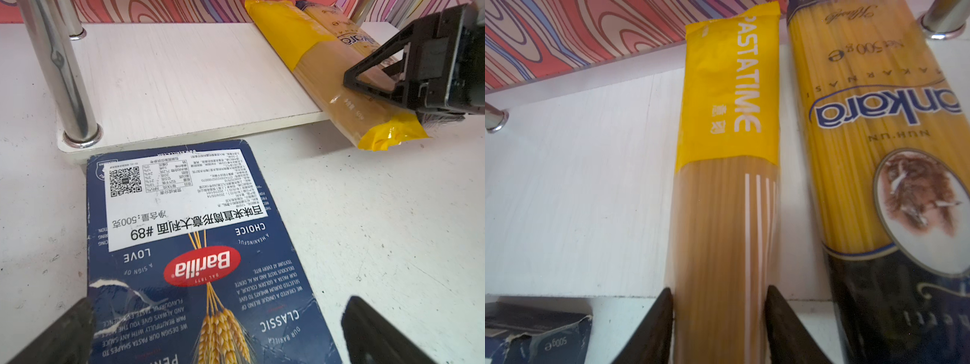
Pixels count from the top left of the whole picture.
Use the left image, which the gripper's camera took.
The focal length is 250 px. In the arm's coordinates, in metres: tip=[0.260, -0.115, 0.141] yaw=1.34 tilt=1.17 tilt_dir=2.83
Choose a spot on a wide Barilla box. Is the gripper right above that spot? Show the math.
Wide Barilla box: at (198, 262)
Spot straight below the gripper: (197, 338)
Offset right in the picture ≈ -0.002 m
Offset up in the picture ≈ 0.040 m
Picture right, in the arm's axes = (cos(yaw), sin(yaw)) = (cos(1.34), sin(1.34)) = (0.229, 0.973)
Picture up, in the arm's axes = (-sin(yaw), cos(yaw)) = (-0.973, 0.229)
Move = offset right * picture right + offset up * picture up = -0.002 * (0.229, 0.973) + 0.040 * (-0.973, 0.229) = (-0.039, 0.007) m
Target = tip + move = (0.260, -0.115) + (-0.039, 0.007) = (0.221, -0.108) m
Distance to move = sqrt((-0.039)^2 + 0.007^2) = 0.040 m
Lined up (within 0.02 m)? 0.040 >= 0.02, so no
